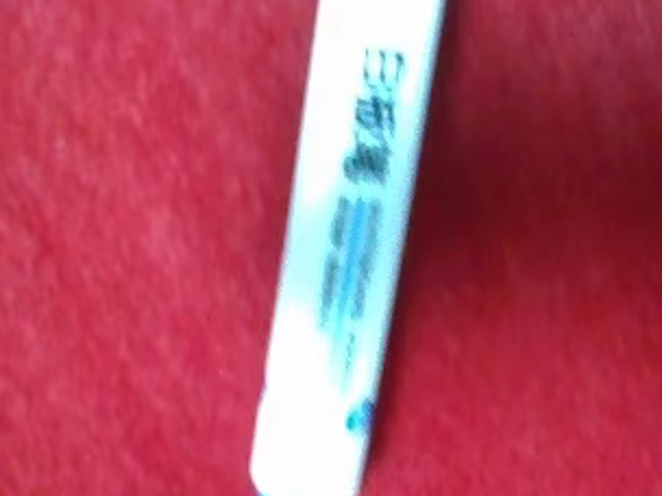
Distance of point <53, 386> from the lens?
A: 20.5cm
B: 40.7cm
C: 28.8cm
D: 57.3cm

A: 20.5cm

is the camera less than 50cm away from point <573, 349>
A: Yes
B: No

A: Yes

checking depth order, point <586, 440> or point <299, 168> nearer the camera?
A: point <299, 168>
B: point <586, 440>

A: point <299, 168>

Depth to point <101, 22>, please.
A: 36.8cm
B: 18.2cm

B: 18.2cm

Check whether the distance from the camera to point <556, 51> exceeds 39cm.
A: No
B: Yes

A: No

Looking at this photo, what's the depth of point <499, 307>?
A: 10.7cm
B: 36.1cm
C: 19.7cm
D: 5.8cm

C: 19.7cm

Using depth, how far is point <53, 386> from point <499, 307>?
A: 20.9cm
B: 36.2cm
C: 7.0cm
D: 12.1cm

C: 7.0cm

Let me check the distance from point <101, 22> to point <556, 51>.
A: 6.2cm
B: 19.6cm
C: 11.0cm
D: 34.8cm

A: 6.2cm

